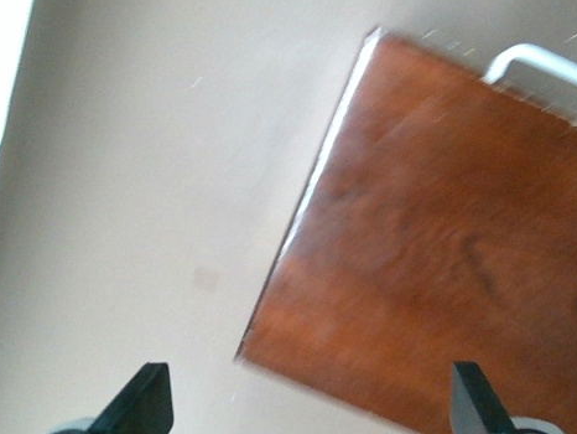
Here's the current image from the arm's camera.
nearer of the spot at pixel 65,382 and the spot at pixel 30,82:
The spot at pixel 30,82.
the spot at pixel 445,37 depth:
47.4 centimetres.
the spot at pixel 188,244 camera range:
58.3 centimetres.
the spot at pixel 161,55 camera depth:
52.7 centimetres.
